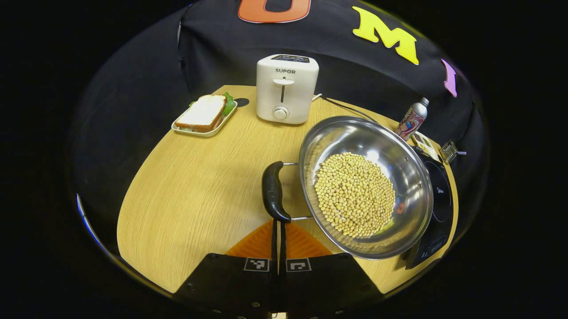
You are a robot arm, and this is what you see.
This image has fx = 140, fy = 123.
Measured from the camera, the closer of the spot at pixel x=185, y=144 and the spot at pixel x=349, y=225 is the spot at pixel x=349, y=225.
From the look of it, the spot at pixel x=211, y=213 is eighteen centimetres from the camera.
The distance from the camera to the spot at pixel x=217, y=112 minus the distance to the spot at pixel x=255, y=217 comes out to eight centimetres.
